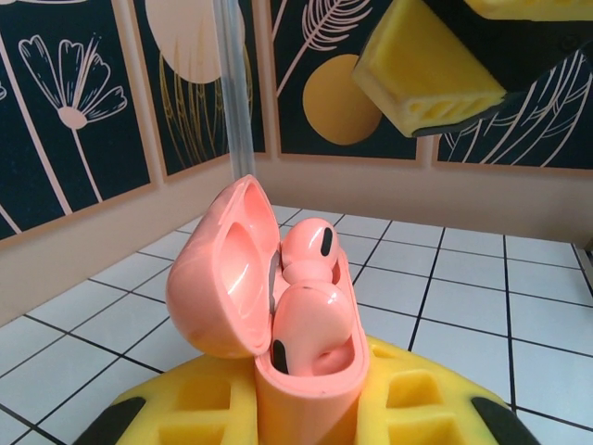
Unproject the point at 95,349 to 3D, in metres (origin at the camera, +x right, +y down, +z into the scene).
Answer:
(-0.239, 0.149, 0.436)

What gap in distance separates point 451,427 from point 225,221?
52 mm

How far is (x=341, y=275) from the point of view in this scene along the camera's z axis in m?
0.088

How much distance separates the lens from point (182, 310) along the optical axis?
6.0cm

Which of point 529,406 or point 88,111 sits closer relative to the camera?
point 529,406

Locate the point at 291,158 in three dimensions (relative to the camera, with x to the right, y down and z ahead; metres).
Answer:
(-0.008, -0.157, 0.865)

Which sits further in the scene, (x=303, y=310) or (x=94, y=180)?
(x=94, y=180)

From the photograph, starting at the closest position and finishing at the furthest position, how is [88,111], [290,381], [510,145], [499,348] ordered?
[290,381] → [499,348] → [88,111] → [510,145]

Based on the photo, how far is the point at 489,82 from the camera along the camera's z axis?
0.135 metres

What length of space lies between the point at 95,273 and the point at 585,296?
722 millimetres

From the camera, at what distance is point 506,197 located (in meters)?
0.688

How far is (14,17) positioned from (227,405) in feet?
1.960

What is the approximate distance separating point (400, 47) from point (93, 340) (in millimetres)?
482

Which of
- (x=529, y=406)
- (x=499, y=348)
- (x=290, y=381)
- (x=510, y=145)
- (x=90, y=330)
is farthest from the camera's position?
(x=510, y=145)

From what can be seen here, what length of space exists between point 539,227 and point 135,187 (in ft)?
2.450

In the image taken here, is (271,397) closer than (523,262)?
Yes

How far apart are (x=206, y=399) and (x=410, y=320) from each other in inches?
16.74

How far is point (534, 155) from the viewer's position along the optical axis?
0.644m

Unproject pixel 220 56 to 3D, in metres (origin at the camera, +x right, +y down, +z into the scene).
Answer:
(-0.166, -0.374, 0.811)

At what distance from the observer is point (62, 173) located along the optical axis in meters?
0.534

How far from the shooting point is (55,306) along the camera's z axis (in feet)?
1.718

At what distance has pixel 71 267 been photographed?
0.563 m

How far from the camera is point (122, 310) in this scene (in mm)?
507
